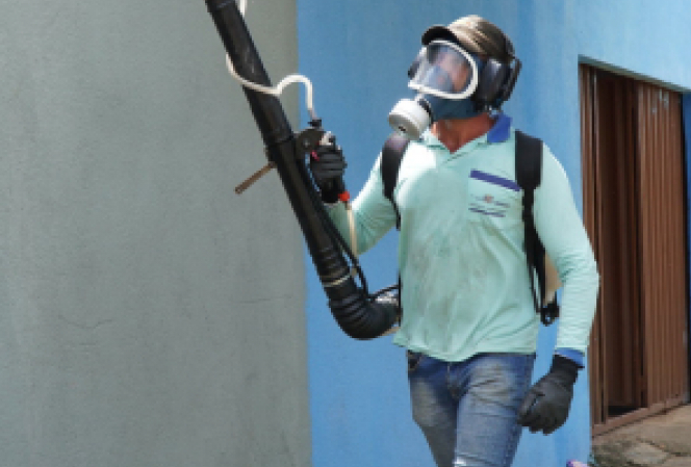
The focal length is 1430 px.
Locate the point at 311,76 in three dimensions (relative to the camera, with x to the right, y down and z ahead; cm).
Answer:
(-13, -62, 562)

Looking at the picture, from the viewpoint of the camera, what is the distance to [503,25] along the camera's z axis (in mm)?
7320

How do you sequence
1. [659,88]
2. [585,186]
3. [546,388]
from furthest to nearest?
1. [659,88]
2. [585,186]
3. [546,388]

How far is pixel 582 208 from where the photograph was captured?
853cm

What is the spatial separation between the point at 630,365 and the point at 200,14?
18.7 ft

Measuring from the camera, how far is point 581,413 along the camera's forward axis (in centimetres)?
817

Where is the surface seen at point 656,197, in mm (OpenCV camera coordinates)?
(2243, -262, 10277)

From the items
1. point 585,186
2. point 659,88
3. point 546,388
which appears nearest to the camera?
point 546,388

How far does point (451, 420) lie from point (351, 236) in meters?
0.57

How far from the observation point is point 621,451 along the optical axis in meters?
8.60

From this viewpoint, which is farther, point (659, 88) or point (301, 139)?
point (659, 88)

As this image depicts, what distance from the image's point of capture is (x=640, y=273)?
9.86 metres

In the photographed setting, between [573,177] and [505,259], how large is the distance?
4.45 metres

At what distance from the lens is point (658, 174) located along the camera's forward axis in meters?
10.4

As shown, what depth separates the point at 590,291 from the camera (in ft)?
12.5

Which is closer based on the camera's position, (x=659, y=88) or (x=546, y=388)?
(x=546, y=388)

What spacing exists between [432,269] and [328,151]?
1.45ft

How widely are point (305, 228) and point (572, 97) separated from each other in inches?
186

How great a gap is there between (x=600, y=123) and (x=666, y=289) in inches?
56.1

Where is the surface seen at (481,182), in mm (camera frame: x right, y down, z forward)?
(368, -138, 3863)

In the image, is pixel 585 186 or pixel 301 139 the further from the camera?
pixel 585 186

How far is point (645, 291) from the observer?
32.5 feet

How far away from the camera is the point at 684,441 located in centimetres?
923
